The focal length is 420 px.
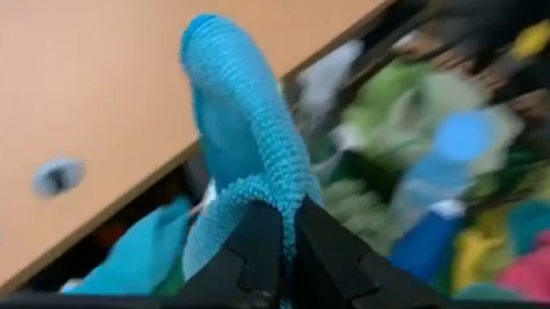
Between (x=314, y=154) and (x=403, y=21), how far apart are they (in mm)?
2163

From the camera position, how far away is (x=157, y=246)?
532 mm

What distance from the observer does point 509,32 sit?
414 millimetres

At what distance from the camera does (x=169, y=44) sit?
832mm

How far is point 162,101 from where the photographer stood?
2.360 ft

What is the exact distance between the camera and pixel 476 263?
552mm

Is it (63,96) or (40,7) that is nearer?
(63,96)

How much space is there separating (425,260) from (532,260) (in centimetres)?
32.6

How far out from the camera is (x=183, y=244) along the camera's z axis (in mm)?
558

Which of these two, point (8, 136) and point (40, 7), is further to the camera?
point (40, 7)

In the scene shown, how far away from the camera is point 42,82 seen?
0.729m

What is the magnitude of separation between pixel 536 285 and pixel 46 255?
1.973ft

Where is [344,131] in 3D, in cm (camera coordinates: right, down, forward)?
(9.1, -3.1, 57.0)

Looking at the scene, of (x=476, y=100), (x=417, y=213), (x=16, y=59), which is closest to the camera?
(x=417, y=213)

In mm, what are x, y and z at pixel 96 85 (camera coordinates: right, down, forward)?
(-331, -128, 735)

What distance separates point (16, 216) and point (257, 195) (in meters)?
0.577

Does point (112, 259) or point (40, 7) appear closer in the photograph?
point (112, 259)

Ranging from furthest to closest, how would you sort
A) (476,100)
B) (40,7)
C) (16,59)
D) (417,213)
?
1. (40,7)
2. (16,59)
3. (476,100)
4. (417,213)

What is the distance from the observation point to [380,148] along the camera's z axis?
546 mm

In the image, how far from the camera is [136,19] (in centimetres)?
88.2

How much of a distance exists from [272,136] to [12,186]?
615 mm

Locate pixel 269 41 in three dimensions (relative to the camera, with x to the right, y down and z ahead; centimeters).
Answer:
(-1.3, -23.3, 85.3)

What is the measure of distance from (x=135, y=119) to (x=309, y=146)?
334 millimetres
